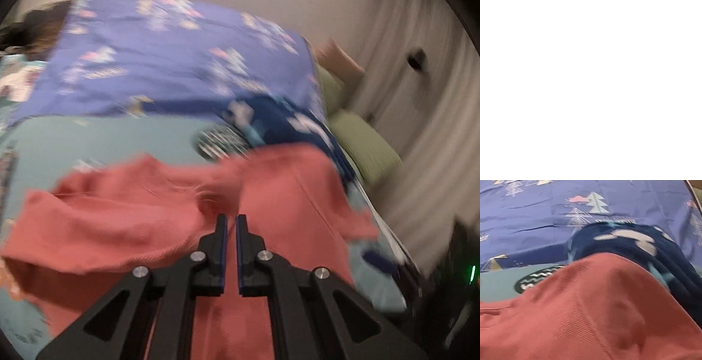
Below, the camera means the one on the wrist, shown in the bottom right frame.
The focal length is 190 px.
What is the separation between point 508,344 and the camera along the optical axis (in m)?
0.202

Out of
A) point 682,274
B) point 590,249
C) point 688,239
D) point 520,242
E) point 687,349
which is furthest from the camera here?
point 688,239

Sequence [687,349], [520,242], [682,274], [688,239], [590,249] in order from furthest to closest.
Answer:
[688,239], [520,242], [590,249], [682,274], [687,349]

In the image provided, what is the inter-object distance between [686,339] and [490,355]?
0.809 feet

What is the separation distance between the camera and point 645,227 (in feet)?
1.270

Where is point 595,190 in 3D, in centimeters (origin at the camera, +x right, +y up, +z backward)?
(3.3, 40.0, -90.4)

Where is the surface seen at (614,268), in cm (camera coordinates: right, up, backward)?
(2.7, 0.2, -22.0)

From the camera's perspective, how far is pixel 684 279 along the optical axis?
9.70 inches

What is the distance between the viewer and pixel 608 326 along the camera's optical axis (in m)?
0.179

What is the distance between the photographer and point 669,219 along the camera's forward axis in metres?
0.861

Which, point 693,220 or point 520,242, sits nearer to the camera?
point 520,242

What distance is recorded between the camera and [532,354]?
181mm

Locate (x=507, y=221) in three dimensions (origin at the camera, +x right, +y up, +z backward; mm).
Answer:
(-350, 236, -787)

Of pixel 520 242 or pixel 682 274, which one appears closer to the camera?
pixel 682 274

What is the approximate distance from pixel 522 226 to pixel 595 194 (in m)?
0.381

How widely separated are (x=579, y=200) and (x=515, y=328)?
2.440 ft

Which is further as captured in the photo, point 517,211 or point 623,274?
point 517,211

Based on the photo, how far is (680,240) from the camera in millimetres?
791

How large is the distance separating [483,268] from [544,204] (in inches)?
16.64

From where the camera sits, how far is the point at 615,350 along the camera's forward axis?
16.4 cm

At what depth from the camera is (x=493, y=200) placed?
90.3 centimetres

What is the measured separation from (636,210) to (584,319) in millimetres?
790

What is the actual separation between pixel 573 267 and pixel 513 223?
24.72 inches
